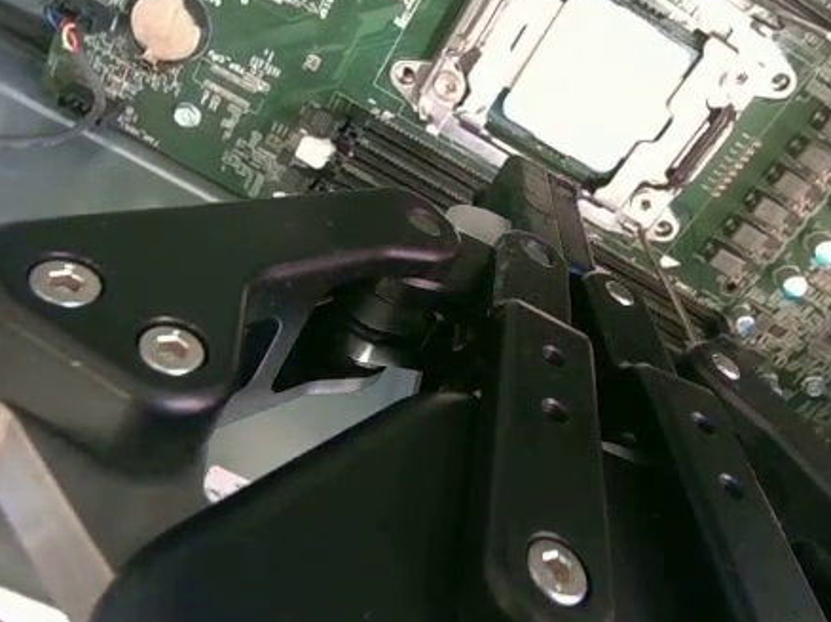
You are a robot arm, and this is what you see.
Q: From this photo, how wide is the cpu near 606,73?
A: 4.4 cm.
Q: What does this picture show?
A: A black robotic hand or gripper is held over a computer circuit board with a processor in its socket.
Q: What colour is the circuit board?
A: Green
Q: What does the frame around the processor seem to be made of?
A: It seems to be made of metal.
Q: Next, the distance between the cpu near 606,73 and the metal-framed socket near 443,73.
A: 4.7 cm.
